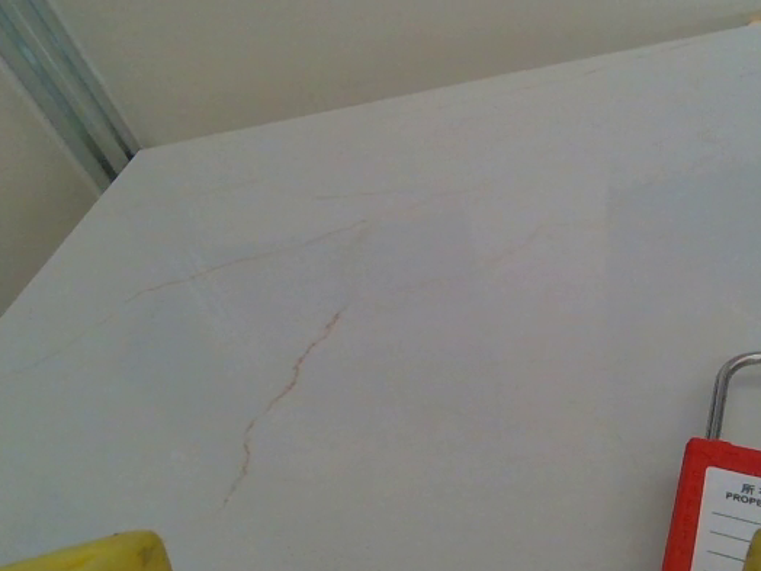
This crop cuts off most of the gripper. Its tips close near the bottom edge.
how far forward must the claw go to be level with the white label at (x=742, y=504)
Use cm.

3.8 centimeters

Looking at the image, how far left or right of the fingertips is the white label at (x=742, y=504)? Use cm.

right 7.0 centimeters

